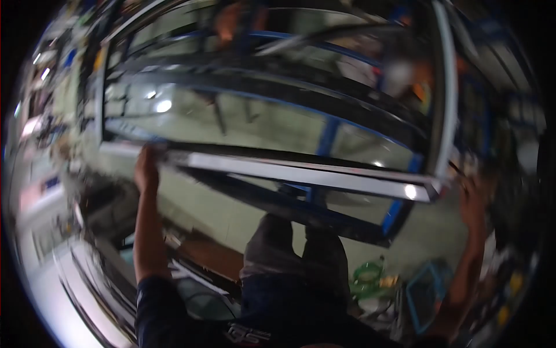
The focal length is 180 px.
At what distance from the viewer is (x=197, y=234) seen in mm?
1690

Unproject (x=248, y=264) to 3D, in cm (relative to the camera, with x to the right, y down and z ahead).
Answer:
(-10.9, 32.3, 58.3)

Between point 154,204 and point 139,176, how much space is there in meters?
0.11

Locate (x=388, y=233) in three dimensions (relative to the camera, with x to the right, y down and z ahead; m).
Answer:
(0.336, 0.179, 0.454)

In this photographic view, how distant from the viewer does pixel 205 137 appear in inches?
48.15

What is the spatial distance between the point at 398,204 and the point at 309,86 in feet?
1.32

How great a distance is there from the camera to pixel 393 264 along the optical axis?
1.31 meters

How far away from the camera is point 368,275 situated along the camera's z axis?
137.8 cm

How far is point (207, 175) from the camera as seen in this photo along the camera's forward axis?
568 mm

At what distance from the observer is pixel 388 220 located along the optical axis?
0.46 meters

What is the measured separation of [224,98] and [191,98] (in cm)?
32.9

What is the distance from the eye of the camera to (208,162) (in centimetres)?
42.3

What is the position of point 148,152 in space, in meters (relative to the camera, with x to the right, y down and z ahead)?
(-0.381, -0.068, 0.416)

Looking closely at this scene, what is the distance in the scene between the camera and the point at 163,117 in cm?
178.8

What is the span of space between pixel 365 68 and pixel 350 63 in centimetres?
11.2

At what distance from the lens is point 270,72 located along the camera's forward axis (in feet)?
1.22

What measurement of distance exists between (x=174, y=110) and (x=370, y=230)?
6.283ft
